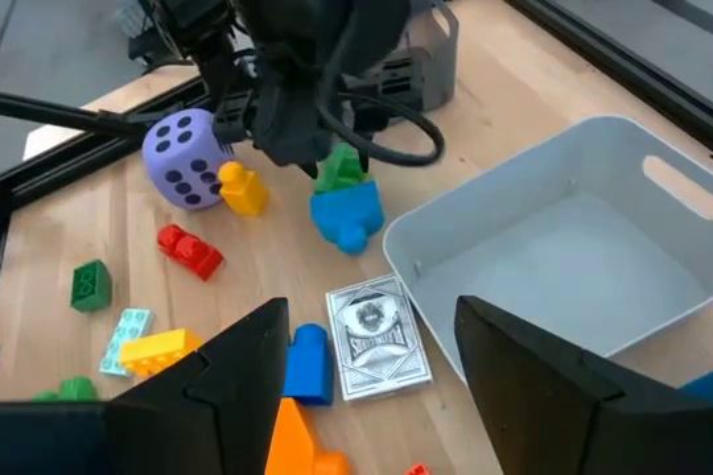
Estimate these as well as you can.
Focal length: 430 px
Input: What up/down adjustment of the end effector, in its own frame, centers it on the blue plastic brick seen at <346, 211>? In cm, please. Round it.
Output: Down by 5 cm
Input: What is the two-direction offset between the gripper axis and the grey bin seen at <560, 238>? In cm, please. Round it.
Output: Right by 17 cm and down by 6 cm
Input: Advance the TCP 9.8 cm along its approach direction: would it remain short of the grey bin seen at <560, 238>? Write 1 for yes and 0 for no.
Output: 1
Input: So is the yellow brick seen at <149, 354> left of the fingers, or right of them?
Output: Left
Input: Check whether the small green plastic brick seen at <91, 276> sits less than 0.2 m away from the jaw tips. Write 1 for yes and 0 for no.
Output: 0
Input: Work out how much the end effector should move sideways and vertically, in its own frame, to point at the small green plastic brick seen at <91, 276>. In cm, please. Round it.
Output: Left by 26 cm and down by 14 cm
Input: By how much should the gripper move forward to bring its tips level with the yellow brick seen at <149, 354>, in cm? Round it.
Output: 21 cm
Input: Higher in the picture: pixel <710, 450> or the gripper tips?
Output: The gripper tips
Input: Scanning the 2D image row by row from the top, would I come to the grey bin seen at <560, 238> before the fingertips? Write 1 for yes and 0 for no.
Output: 1
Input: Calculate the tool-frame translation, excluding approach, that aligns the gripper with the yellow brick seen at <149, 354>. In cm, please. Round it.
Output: Left by 16 cm and down by 16 cm
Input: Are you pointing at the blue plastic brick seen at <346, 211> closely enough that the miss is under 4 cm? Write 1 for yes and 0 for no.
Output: 0
